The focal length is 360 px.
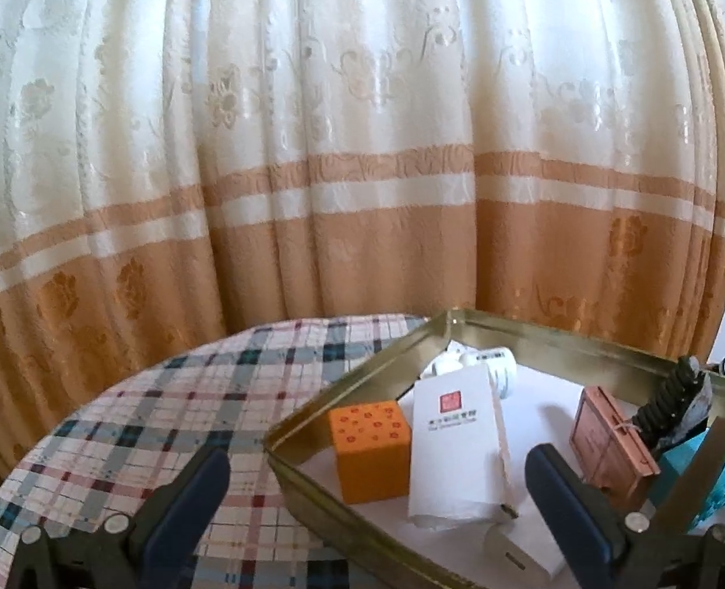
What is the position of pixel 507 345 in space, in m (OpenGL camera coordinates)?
(0.115, -0.038, -0.264)

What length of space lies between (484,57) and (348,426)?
0.452 m

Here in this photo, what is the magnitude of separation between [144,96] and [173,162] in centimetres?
15.4

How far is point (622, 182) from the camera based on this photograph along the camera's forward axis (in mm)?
471

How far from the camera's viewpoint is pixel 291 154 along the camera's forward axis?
14.81 inches

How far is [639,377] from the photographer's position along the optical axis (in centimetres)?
19.2

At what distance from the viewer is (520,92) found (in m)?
0.352

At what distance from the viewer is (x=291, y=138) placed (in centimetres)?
37.2

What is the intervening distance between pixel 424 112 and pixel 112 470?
433 millimetres

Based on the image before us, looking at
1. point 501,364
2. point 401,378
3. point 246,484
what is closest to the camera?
point 246,484

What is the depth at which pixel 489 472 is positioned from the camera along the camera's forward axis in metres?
0.122

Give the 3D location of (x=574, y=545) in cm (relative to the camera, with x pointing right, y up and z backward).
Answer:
(5.1, -5.8, -5.8)

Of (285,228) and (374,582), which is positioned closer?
(374,582)

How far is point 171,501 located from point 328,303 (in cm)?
35.9

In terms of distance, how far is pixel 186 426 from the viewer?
0.789 ft

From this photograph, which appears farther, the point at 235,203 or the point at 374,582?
the point at 235,203

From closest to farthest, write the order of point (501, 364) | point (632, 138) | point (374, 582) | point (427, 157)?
point (374, 582) → point (501, 364) → point (427, 157) → point (632, 138)

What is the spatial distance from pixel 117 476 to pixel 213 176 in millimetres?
341

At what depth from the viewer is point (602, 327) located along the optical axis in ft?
1.830

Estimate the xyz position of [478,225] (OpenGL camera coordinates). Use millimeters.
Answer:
(149, 92, -441)

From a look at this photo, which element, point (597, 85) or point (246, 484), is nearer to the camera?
point (246, 484)

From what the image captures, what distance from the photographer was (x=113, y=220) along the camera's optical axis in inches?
14.76

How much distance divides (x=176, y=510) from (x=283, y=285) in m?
0.377
